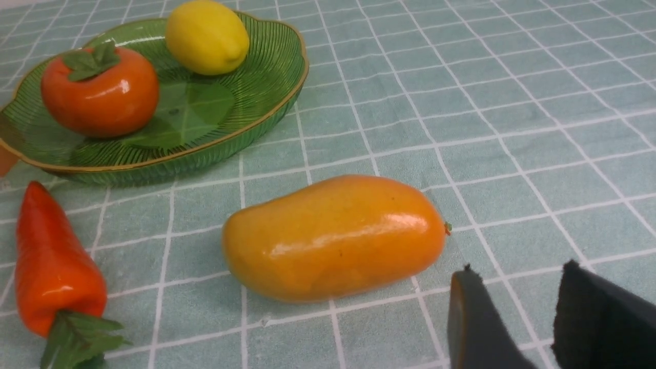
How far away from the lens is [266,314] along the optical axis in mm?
250

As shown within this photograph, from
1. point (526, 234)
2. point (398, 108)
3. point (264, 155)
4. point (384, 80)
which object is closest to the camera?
point (526, 234)

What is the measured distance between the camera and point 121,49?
0.379m

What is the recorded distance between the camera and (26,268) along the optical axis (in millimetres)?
241

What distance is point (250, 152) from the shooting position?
14.21 inches

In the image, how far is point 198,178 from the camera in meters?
0.344

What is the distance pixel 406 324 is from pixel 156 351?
12.9 cm

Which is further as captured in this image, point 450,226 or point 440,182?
point 440,182

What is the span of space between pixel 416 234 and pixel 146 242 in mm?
176

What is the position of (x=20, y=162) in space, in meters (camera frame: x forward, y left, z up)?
(0.383, 0.260, 0.025)

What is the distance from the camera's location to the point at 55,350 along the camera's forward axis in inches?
8.42

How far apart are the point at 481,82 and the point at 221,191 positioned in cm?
23.9

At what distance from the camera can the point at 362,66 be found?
0.445 meters

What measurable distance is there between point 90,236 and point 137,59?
0.492 ft

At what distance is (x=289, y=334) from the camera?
0.241 metres

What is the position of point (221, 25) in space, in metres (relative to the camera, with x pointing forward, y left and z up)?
(0.416, 0.104, 0.149)

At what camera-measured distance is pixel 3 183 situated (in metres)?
0.363

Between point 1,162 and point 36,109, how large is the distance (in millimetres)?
52

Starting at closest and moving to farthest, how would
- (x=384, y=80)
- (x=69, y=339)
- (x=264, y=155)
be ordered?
(x=69, y=339)
(x=264, y=155)
(x=384, y=80)

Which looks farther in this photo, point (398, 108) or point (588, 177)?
point (398, 108)

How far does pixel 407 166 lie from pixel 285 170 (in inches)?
3.50

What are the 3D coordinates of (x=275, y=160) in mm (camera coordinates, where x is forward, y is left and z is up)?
(350, 47, 24)

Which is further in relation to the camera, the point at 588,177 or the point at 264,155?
the point at 264,155
